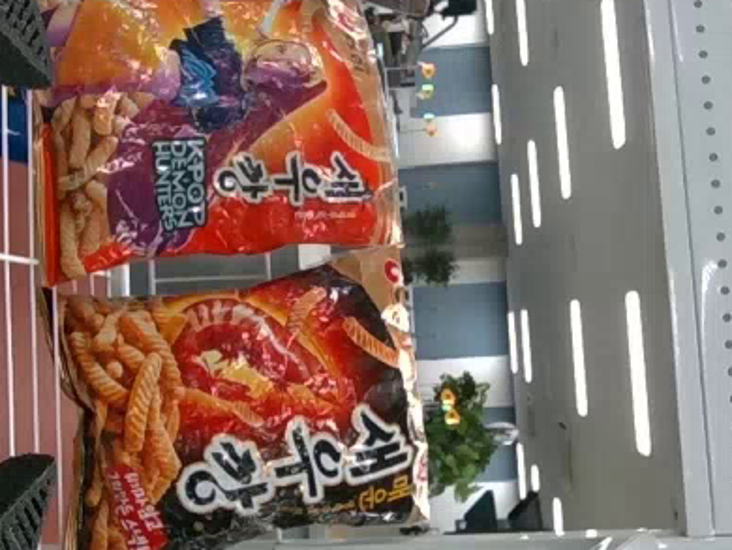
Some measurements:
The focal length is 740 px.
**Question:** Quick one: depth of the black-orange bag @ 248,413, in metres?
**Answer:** Maybe 0.399 m.

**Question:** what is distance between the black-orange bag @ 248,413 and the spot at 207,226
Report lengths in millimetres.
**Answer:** The distance is about 110 mm.

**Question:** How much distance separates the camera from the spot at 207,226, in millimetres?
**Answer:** 426 mm, roughly.

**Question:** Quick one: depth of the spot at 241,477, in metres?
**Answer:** 0.394 m.

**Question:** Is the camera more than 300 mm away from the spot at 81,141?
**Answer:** yes

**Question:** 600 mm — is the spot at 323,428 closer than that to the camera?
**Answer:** yes

